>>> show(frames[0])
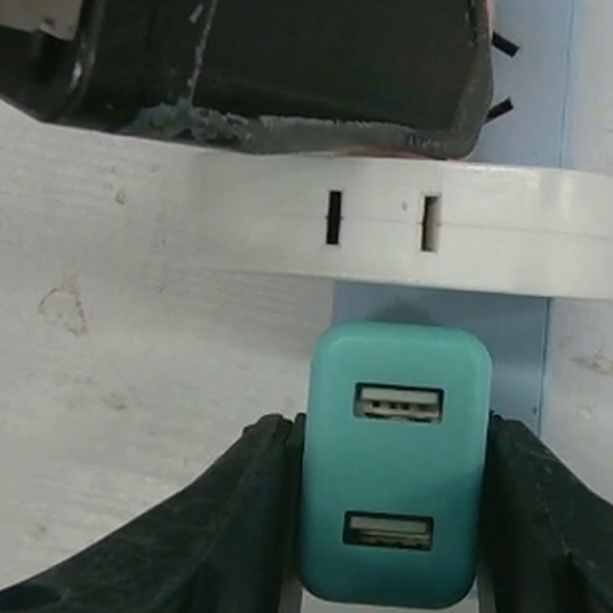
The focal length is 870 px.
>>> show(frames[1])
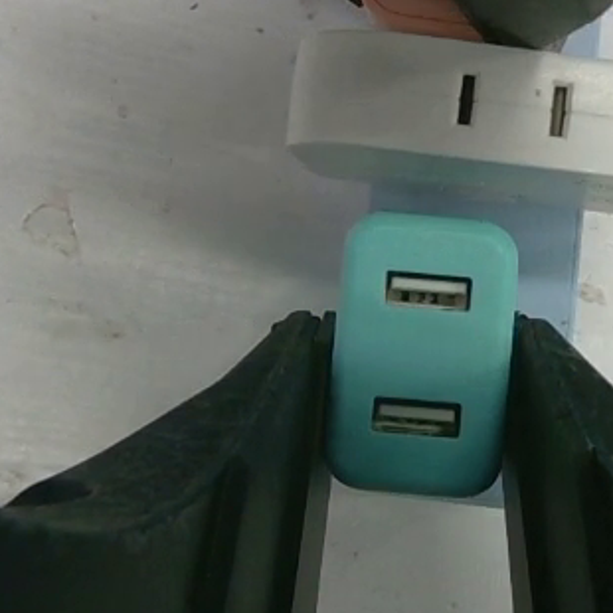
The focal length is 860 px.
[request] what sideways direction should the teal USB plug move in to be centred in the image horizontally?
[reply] Left.
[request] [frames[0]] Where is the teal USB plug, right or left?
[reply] Right.
